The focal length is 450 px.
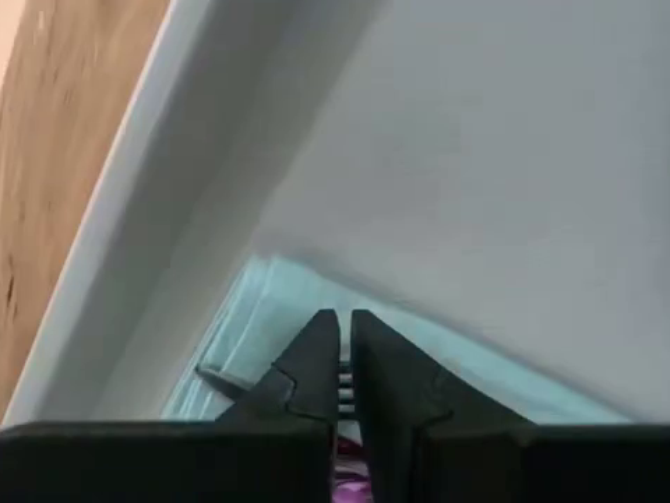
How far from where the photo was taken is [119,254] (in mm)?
117

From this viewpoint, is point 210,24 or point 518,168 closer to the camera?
point 210,24

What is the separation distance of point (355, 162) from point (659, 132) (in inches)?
3.07

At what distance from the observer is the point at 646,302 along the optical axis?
13.7 cm

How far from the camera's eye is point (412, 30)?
11.1cm

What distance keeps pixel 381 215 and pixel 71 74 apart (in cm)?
9.3

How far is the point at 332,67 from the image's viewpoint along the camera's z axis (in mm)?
114

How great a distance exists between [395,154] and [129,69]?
75mm

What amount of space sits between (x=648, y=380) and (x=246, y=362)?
0.126 meters

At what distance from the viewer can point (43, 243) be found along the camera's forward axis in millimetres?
134

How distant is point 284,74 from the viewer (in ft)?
0.371

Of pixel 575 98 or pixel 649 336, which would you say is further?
pixel 649 336

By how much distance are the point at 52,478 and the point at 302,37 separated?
0.344ft

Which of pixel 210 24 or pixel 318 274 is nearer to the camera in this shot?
pixel 210 24

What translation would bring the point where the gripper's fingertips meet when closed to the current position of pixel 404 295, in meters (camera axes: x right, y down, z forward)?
(0.017, -0.007, 0.026)

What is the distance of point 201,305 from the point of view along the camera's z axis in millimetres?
135

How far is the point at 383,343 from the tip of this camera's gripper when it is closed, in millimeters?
25

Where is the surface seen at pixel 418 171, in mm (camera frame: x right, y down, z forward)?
(22, -22, 123)

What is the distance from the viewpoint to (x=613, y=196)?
0.126m

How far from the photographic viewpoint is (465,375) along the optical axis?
0.138 m

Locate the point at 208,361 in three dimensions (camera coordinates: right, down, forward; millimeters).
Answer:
(-39, 34, 137)

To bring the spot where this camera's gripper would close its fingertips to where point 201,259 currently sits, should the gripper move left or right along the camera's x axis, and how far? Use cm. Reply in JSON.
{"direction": "left", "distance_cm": 4.2}

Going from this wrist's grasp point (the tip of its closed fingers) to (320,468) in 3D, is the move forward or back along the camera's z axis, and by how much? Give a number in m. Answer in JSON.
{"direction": "back", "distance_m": 0.070}

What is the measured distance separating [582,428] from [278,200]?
3.93 inches

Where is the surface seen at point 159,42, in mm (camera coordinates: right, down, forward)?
(-38, -46, 97)
